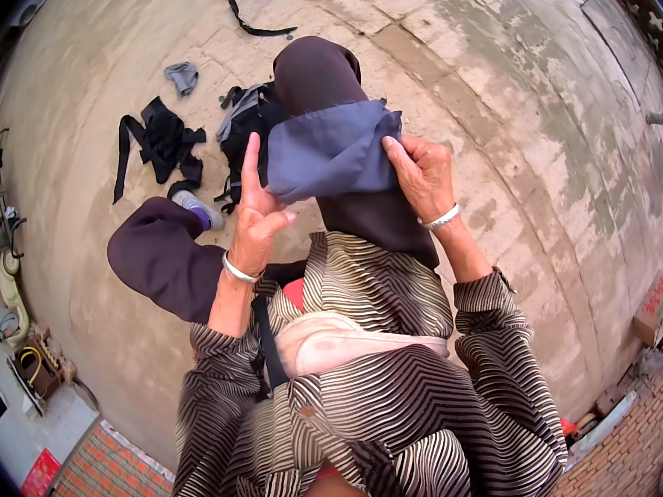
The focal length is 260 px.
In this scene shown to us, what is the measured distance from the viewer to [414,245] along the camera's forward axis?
0.342 m

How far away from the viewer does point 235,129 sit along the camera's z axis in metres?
0.644

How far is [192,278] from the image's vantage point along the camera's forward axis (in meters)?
0.392

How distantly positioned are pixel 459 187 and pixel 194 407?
0.844 meters

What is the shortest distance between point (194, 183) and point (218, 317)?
2.020 ft

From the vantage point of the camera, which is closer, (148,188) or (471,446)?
(471,446)

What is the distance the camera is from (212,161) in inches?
29.75

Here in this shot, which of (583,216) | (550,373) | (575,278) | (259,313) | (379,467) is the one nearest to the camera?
(379,467)

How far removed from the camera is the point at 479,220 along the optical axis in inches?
29.26

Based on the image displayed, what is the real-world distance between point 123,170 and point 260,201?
3.087 feet

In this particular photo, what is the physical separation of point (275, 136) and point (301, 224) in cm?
51.2

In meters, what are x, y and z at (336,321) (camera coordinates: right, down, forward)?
(0.006, 0.087, 0.305)

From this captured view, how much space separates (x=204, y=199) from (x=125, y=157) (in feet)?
1.506

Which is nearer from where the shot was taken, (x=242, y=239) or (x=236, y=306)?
(x=242, y=239)

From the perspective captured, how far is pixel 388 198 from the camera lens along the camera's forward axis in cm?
31.0

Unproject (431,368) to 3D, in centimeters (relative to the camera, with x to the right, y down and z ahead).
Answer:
(9.8, 11.9, 22.6)

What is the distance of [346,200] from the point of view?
1.042ft

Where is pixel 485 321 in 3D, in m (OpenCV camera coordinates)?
(0.202, 0.097, 0.295)

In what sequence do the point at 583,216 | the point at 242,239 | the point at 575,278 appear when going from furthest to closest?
the point at 575,278
the point at 583,216
the point at 242,239

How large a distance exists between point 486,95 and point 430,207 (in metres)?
0.678

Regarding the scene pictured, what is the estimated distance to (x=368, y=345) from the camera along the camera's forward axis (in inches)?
11.40

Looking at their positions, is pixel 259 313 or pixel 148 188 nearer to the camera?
pixel 259 313

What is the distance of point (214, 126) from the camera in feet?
2.354
